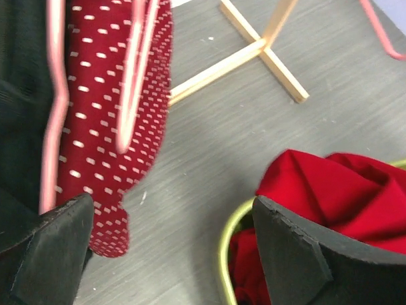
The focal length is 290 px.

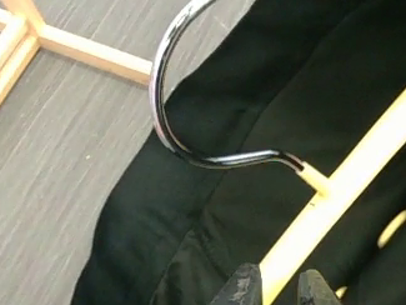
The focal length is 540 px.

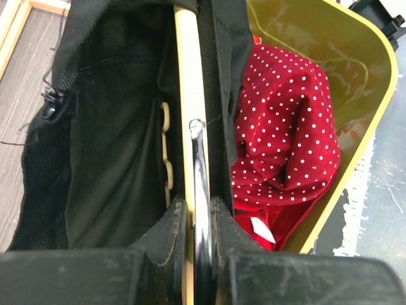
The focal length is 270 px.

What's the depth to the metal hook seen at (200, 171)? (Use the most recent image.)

11.5 centimeters.

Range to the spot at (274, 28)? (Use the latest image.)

42.7 centimeters.

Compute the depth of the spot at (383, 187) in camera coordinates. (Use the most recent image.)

47.5 centimeters.

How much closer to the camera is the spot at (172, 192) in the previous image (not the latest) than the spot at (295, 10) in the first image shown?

39.1 centimeters.

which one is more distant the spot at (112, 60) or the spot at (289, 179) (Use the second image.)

The spot at (112, 60).

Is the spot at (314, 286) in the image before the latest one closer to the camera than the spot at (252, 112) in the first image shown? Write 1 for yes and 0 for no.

1

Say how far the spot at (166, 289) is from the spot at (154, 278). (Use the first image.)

2.5 centimeters.

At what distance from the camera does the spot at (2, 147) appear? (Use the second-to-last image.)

53.7 centimeters.

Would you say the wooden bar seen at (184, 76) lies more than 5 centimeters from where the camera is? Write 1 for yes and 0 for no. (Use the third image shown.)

1

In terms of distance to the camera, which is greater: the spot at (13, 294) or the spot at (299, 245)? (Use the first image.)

The spot at (299, 245).

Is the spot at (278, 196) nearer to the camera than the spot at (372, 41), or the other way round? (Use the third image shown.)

The spot at (278, 196).

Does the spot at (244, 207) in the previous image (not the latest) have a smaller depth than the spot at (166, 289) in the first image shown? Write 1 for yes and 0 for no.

1

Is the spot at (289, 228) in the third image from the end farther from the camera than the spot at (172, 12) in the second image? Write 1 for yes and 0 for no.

0

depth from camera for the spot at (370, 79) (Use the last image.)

36.5 centimeters.

